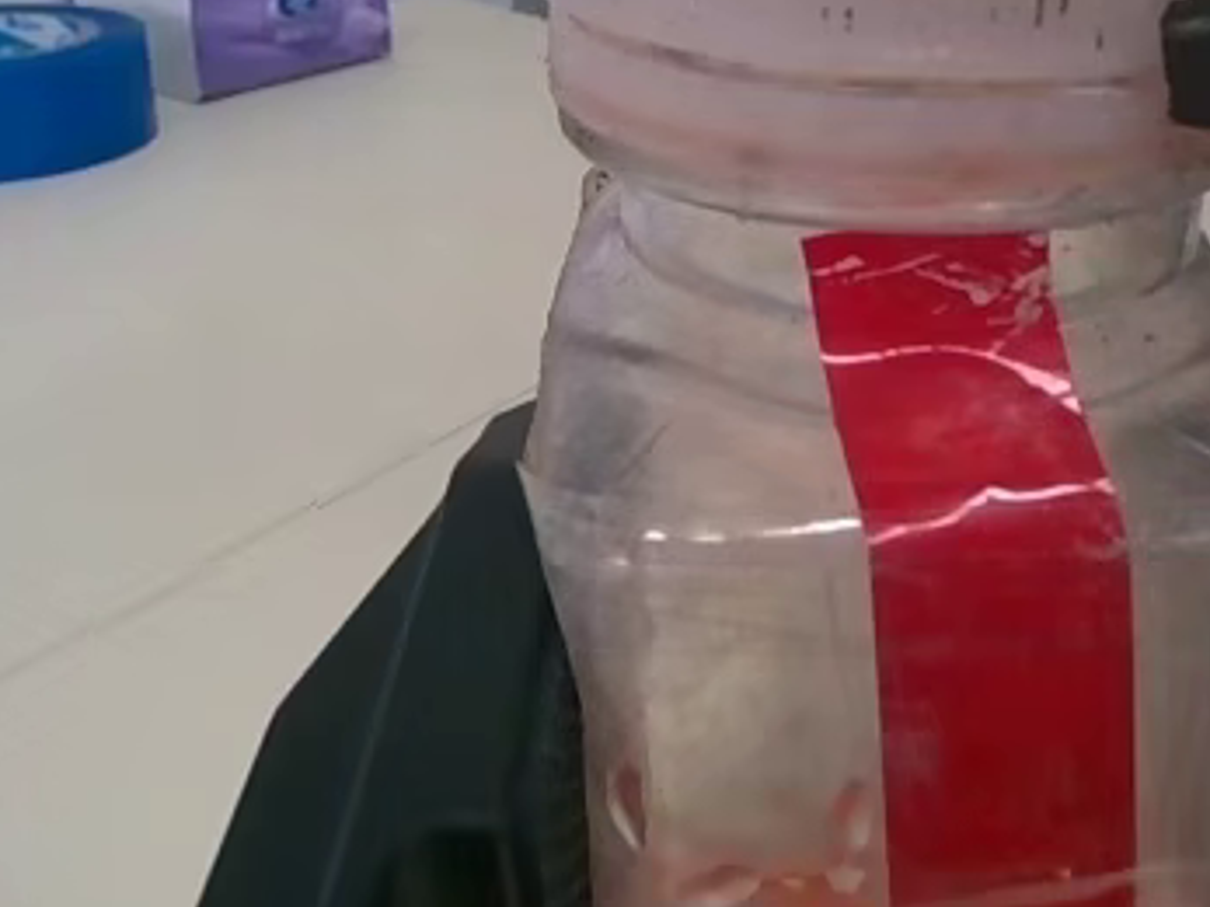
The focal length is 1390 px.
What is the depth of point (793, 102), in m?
0.062
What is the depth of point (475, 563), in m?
0.071
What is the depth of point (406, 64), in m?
0.696
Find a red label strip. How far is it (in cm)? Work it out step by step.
Position in the image: (978, 469)
Endpoints: (879, 676), (1132, 649)
Apparent span = √((1132 − 879)² + (676 − 649)²) = 254 px
Physical span ≈ 1.1 cm
Distance from the camera = focal length × physical span ÷ apparent span = 1390 × 1.1 ÷ 254 = 6.0 cm
